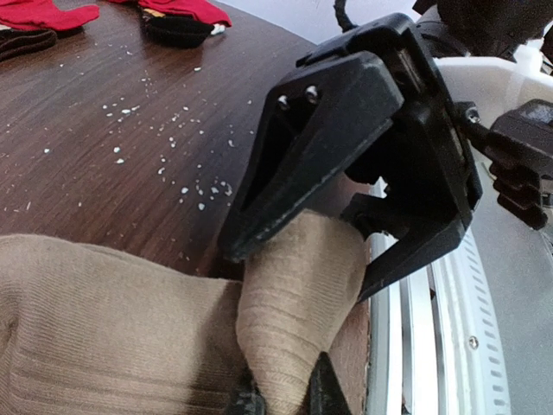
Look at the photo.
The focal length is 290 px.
**Looking at this photo, what's the depth of the spot at pixel (351, 153) (inches)? Round it. Number only.**
3

**How far is the spot at pixel (406, 210) to the spot at pixel (358, 99) (inches)? Round it. Number only.**
3

**Find the distance between the spot at pixel (204, 330) and the camera. (in inches) Round it. Number only.**
4

**Depth-wise, the spot at pixel (280, 318) or the spot at pixel (406, 210): which comes first?**
spot at pixel (280, 318)

**Is the camera more than 6.1 in away from the spot at pixel (358, 99)? (Y/N)**
N.

**Tell me if the spot at pixel (197, 343) is nearer to the camera than 2 in. (Y/N)**
N.

**Let me know the depth of the spot at pixel (265, 111). (in inches) Round it. Number only.**
5

